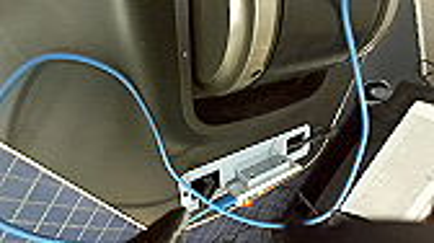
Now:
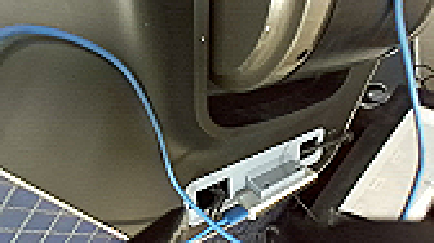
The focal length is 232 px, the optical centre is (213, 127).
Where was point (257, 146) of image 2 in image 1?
[244, 141]
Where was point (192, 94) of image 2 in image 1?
[180, 98]
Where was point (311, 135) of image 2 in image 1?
[299, 130]
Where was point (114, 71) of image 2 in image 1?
[118, 82]
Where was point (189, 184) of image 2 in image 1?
[182, 176]
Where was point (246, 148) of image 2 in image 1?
[234, 143]
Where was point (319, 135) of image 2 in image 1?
[306, 130]
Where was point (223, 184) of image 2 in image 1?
[215, 175]
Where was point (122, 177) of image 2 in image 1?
[127, 167]
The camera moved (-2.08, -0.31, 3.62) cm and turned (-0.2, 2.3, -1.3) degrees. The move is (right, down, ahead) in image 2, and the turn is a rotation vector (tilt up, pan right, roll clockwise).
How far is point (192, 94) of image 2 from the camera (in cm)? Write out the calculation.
Same point in image 1: (180, 98)
Lens distortion: small
Corrected for the turn = (180, 98) rotated by (0.2, -2.3, 1.3) degrees = (171, 96)
Parallax in x = 171 - 192 = -21 px
Pixels from centre = 171 - 213 = -42 px
Depth = (focal length * move right - pixels from centre * move ahead) / parallax = (232 * (-2.08) - (-42) * 3.62) / (-21) = (-482.56 - (-152.04)) / (-21) = -330.52 / (-21) = 15.7 cm
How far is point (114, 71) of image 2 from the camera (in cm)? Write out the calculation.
Same point in image 1: (118, 82)
Lens distortion: small
Corrected for the turn = (118, 82) rotated by (0.2, -2.3, 1.3) degrees = (108, 78)
Parallax in y = 78 - 71 = 7 px, too small to triangulate
Depth ≈ 15.0 cm
